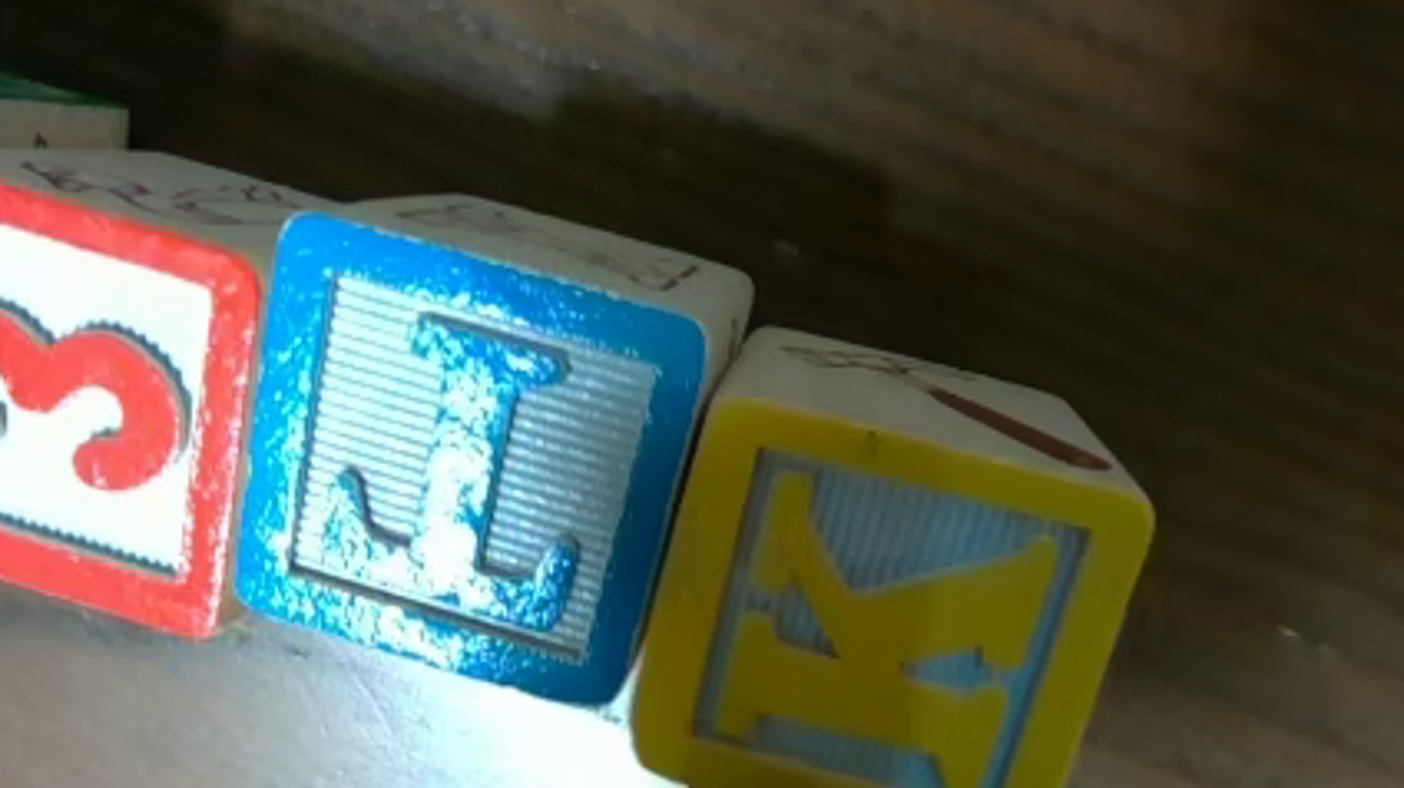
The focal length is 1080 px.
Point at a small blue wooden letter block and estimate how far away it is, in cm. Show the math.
Position in the image: (498, 349)
Endpoints: (264, 377), (672, 492)
Span in pixels = √((672 − 264)² + (492 − 377)²) = 424 px
Actual span ≈ 2.7 cm
Depth = focal length × actual span ÷ span in pixels = 1080 × 2.7 ÷ 424 = 6.9 cm
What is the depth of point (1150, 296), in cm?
9.3
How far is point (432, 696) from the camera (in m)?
0.111
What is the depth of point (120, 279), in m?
0.069
